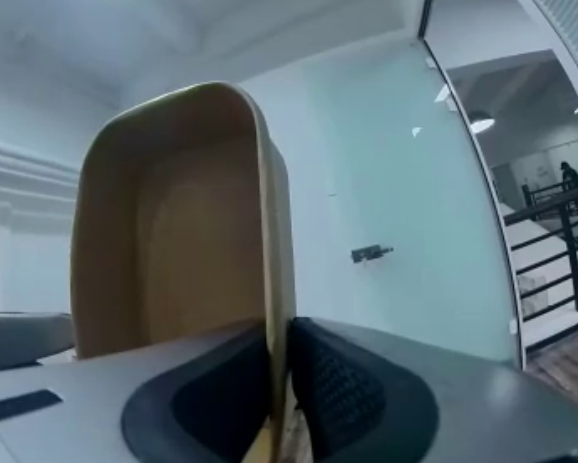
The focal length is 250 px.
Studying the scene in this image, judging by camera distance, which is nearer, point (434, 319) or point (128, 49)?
point (434, 319)

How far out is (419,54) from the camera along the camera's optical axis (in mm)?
1533

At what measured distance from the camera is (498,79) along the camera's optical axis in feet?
8.391

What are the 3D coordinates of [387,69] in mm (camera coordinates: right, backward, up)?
(753, -1595, 1184)

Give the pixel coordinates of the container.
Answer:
(170, 228)

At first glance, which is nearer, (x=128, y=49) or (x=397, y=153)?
(x=397, y=153)

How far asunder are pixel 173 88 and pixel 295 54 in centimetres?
141.8

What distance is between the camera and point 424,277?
4.970 feet

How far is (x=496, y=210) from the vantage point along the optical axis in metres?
1.406

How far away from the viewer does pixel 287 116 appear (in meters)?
1.866

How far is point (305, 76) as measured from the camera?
5.779ft

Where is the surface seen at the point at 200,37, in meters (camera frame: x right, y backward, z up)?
(-1.017, -2.278, 2.154)

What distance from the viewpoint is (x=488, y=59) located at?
1594 mm

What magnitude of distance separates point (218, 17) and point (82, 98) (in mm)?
1858

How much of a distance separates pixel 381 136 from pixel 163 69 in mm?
2596

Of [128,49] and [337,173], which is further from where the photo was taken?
[128,49]

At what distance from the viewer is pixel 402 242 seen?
5.106ft

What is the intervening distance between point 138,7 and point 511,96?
468.2 cm
